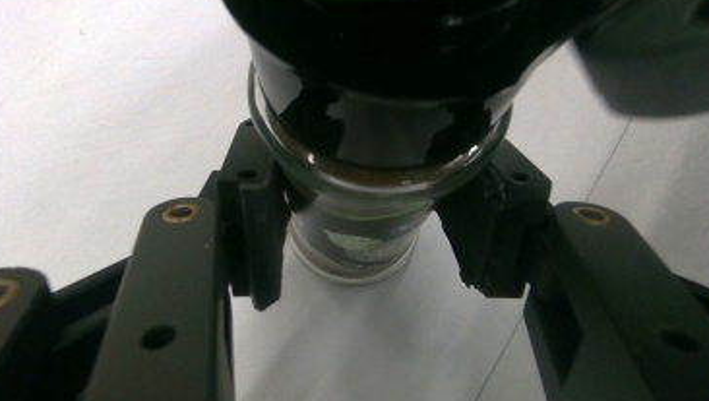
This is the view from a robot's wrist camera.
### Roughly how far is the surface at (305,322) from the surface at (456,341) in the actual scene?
roughly 5 cm

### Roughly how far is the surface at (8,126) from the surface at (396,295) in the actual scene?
roughly 15 cm

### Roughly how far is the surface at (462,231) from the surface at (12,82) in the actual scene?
roughly 18 cm

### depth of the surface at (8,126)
roughly 15 cm

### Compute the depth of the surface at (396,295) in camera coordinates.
roughly 13 cm

